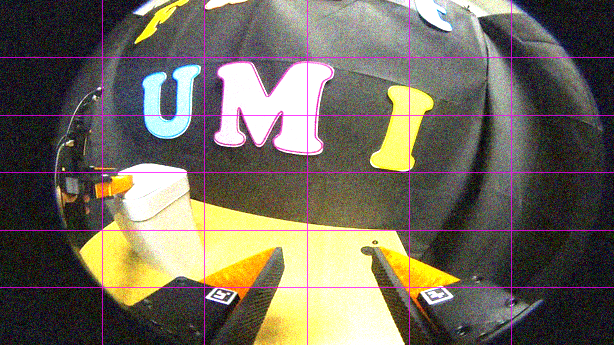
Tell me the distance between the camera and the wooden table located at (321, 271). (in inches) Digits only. 17.6
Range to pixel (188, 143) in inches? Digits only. 22.0
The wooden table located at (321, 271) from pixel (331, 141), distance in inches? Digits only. 16.9
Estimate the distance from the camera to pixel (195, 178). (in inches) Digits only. 24.8
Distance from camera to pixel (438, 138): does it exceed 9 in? yep
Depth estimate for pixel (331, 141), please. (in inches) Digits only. 20.9
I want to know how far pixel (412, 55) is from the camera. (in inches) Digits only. 15.8
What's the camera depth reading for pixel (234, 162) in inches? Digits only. 23.1
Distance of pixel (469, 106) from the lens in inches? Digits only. 17.4
